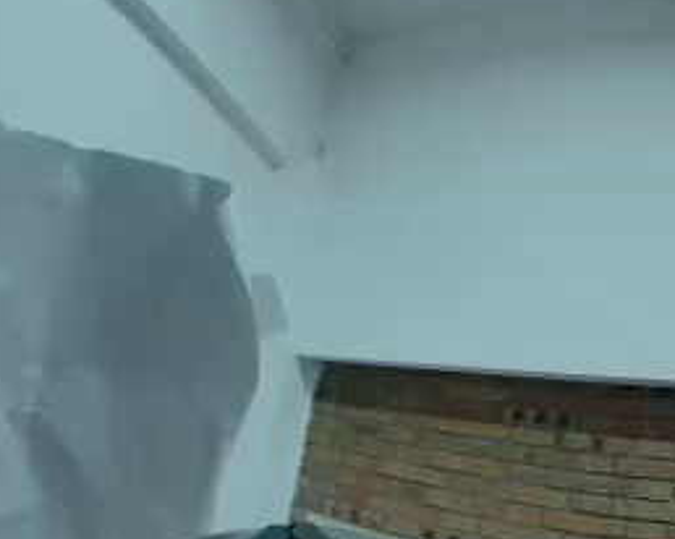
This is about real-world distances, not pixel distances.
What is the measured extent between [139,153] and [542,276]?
4.008ft

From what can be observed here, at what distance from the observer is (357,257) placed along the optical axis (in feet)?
4.80

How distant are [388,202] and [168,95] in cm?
85.6

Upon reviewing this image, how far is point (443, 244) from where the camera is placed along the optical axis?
4.372 feet

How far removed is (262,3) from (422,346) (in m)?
1.47

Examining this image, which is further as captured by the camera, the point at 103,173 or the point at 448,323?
the point at 448,323

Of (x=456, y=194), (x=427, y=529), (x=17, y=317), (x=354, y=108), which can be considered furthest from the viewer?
(x=354, y=108)

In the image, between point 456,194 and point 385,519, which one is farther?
point 456,194

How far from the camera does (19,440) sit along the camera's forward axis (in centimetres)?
17.1

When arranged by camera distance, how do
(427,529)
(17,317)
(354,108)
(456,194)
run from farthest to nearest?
1. (354,108)
2. (456,194)
3. (427,529)
4. (17,317)

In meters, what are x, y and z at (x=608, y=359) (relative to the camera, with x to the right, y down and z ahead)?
(0.731, 0.217, 0.952)

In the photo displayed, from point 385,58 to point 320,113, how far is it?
47.9cm

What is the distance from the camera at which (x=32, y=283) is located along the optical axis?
0.18 metres

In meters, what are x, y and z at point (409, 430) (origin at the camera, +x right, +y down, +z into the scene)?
(0.250, 0.528, 1.241)

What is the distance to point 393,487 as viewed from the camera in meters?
1.16

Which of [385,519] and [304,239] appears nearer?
[385,519]

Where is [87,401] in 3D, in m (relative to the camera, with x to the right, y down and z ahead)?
(-0.148, 0.076, 0.196)

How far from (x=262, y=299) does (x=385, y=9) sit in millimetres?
1606

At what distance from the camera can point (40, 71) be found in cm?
78.2

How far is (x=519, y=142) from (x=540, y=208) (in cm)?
29.7

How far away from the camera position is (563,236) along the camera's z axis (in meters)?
1.16

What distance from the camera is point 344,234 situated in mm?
1546

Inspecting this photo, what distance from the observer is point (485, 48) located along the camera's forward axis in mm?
1679
